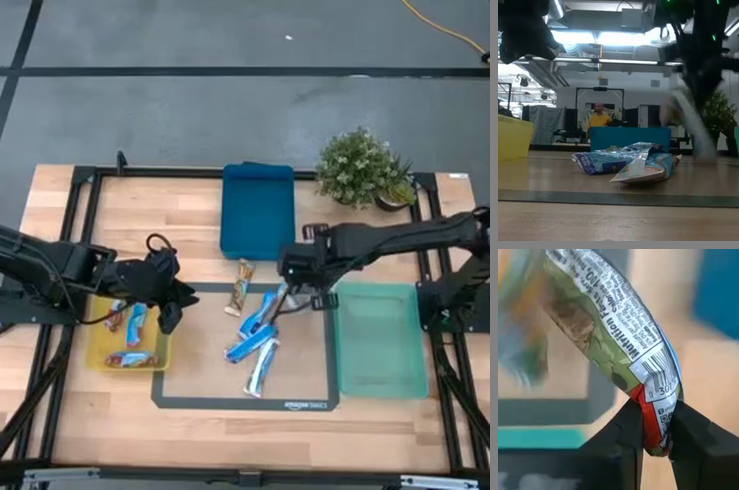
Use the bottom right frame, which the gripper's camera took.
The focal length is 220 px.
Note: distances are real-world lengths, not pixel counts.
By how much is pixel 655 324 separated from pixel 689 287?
0.419 ft

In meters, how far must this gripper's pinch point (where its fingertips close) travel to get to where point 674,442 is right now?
0.03

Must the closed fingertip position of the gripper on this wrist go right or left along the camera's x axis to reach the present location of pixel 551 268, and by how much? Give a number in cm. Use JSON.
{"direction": "left", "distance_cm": 4.2}

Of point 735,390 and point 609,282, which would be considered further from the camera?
point 735,390

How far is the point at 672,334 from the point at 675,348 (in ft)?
0.05

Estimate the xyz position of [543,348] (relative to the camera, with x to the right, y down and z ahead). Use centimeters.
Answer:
(-6.1, -1.7, 18.0)

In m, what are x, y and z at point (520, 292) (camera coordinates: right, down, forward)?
(-0.073, -0.057, 0.164)

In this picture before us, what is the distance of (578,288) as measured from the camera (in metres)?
0.08

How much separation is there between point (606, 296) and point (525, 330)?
0.11 metres

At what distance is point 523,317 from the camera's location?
169mm

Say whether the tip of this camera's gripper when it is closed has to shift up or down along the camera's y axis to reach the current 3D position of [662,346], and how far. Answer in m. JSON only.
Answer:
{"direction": "up", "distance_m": 0.027}

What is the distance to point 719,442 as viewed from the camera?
5.9 centimetres

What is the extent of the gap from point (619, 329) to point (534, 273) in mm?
117

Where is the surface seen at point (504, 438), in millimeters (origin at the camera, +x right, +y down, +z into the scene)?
(-99, 60, 192)

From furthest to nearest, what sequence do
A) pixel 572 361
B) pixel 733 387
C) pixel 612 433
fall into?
pixel 733 387 > pixel 572 361 > pixel 612 433

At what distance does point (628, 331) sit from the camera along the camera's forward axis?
0.263 feet

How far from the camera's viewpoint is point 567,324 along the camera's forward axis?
9.0cm

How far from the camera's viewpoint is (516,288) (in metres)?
0.16

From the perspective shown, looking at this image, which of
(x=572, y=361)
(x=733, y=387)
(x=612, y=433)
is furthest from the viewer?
(x=733, y=387)

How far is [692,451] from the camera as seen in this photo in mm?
63

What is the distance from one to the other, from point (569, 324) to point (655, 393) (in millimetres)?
44

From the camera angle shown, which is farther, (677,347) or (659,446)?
(677,347)

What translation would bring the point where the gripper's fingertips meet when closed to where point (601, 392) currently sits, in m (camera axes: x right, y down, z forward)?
(-0.031, 0.003, 0.093)

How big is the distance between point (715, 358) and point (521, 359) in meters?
0.18

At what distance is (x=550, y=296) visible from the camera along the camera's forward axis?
9.0cm

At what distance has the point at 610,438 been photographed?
0.06 metres

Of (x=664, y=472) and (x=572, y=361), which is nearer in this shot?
(x=572, y=361)
